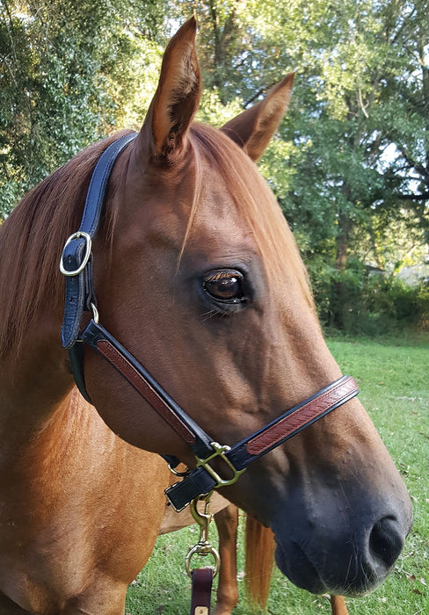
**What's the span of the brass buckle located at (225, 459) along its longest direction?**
4.8 cm.

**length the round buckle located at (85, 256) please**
5.2 cm.

